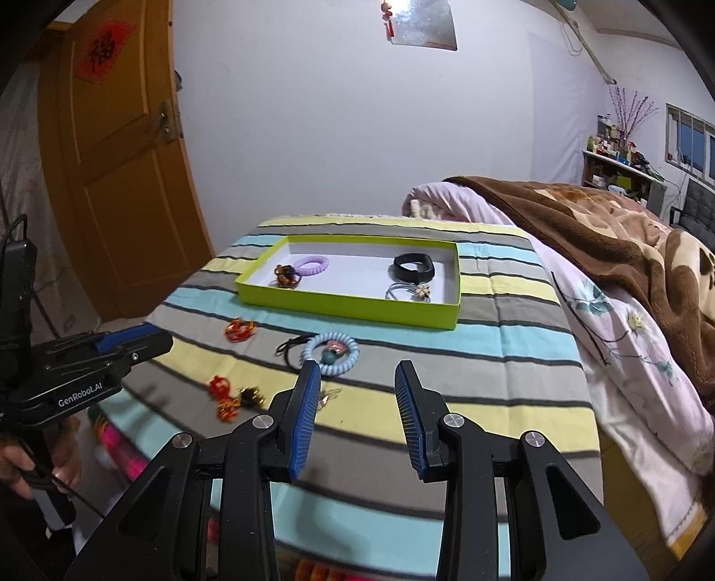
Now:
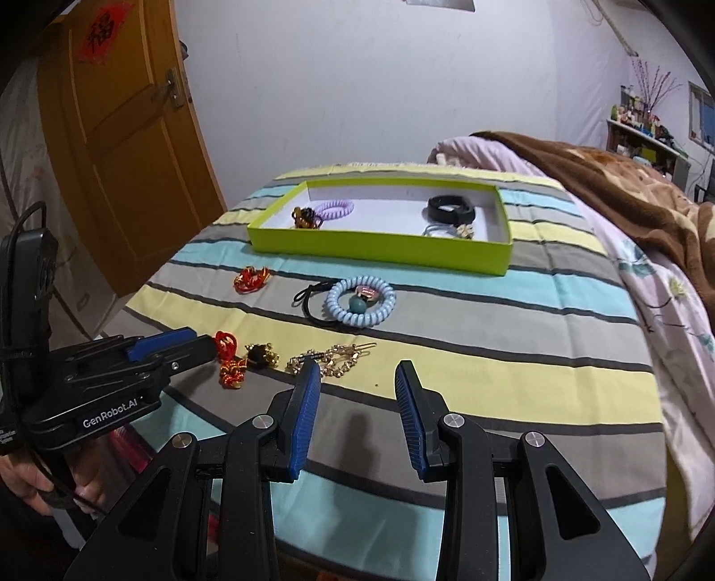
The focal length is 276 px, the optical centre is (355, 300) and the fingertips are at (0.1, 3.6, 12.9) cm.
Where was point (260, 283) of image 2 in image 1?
[248, 333]
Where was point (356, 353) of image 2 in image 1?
[326, 396]
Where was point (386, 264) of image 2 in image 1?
[353, 320]
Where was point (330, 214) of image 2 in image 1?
[307, 270]
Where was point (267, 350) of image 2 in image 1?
[255, 393]
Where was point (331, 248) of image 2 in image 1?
[307, 305]
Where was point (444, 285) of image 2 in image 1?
[401, 339]
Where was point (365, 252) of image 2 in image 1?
[336, 310]
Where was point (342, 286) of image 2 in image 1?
[316, 341]
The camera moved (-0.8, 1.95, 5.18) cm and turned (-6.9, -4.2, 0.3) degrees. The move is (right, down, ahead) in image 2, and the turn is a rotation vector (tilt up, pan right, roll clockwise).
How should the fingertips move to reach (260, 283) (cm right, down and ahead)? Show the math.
In image 1: (248, 333)
Lens distortion: too large to triangulate
Depth by eye ≈ 25.4 cm
Right of the camera ≈ -9.1 cm
Down from the camera ≈ -1.6 cm
From the fingertips = (right, down, depth) − fingertips = (-9.1, -1.6, 25.4) − (0.1, 3.6, 12.9) = (-9.2, -5.2, 12.5) cm
Is that point where the fingertips would close? no
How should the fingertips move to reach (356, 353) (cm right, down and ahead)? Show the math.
In image 1: (326, 396)
Lens distortion: small
Corrected for the turn = (326, 396) rotated by (6.9, 4.2, -0.3) degrees = (347, 360)
Parallax in x = 347 − 356 = -9 px, too small to triangulate
Depth by eye ≈ 18.6 cm
Right of the camera = (x − centre x) × depth ÷ focal length = (356 − 355) × 18.6 ÷ 276 = 0.1 cm
Down from the camera = (y − centre y) × depth ÷ focal length = (353 − 300) × 18.6 ÷ 276 = 3.6 cm
From the fingertips = (right, down, depth) − fingertips = (0.1, 3.6, 18.6) − (0.1, 3.6, 12.9) = (0.0, 0.0, 5.7) cm
Is that point where the fingertips would close? no
